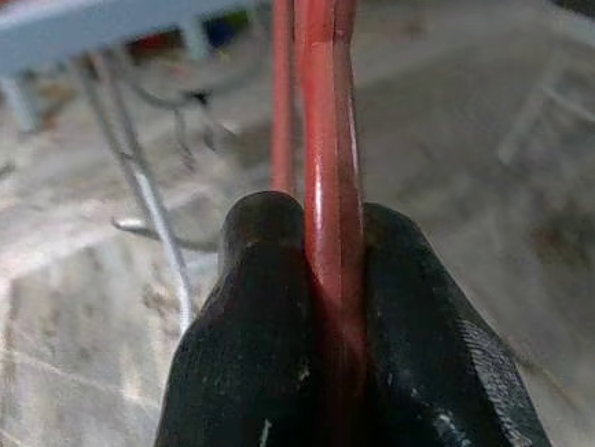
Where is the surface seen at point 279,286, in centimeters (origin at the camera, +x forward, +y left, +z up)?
(6.6, 0.2, -0.7)

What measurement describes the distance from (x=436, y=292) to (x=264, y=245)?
0.073 feet

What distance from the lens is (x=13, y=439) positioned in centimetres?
99.7

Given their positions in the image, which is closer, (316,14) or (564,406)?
(316,14)

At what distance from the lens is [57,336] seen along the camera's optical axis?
1152 mm

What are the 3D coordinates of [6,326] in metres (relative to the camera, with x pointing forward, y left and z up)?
(1.196, 0.624, -0.220)

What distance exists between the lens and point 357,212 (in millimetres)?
72

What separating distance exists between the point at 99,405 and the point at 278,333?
3.503ft

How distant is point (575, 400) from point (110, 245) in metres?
1.008

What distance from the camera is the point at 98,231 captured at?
1.380m

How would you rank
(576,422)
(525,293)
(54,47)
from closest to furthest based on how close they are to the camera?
(54,47) → (576,422) → (525,293)

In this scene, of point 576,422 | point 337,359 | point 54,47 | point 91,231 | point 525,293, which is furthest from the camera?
point 91,231

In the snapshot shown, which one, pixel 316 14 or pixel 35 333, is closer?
pixel 316 14

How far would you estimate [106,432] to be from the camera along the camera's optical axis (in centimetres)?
97.7

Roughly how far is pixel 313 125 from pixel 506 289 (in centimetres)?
105.9

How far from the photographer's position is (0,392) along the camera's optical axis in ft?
3.530

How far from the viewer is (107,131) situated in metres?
0.853

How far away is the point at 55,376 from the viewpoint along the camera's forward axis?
1.080 meters

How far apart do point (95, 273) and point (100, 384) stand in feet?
1.001

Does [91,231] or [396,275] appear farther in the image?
[91,231]

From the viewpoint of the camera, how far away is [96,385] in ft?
3.441

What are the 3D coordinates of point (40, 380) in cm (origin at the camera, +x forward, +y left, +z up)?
(108.1, 49.4, -30.1)
